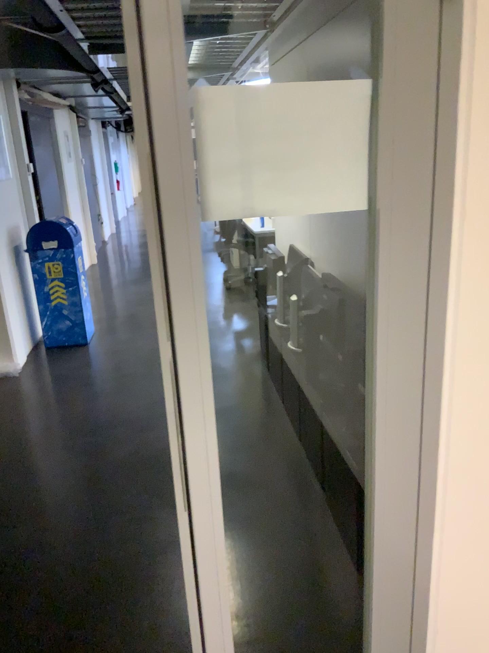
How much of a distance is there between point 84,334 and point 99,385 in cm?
98

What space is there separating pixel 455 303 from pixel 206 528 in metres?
0.63

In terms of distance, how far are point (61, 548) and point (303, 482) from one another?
1127 mm

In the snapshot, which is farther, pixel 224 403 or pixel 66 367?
pixel 66 367

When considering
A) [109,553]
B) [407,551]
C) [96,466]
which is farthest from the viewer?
[96,466]

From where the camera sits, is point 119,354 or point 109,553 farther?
point 119,354

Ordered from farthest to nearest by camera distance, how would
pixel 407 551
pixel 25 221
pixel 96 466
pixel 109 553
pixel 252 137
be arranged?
pixel 25 221 → pixel 96 466 → pixel 109 553 → pixel 407 551 → pixel 252 137

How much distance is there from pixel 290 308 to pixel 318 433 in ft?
3.15

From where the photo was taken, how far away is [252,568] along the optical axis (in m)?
2.12

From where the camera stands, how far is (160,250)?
3.00 feet

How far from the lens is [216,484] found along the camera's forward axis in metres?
1.05

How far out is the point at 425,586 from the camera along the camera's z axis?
1.19m

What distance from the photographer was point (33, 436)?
3.21 metres

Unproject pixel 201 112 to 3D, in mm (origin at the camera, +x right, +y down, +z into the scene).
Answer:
(-69, -338, 892)

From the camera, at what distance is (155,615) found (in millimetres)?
1933

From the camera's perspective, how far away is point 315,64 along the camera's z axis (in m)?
2.80

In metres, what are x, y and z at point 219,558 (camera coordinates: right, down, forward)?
(-0.05, 0.48, 1.10)

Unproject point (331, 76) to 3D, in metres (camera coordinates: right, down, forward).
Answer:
(0.42, -1.17, 2.64)

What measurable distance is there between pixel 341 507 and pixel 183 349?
1.71 meters

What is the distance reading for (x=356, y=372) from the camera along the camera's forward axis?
2.31m

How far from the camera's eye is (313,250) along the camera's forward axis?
3.18 metres

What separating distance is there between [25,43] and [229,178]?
12.0ft

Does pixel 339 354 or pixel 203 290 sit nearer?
pixel 203 290
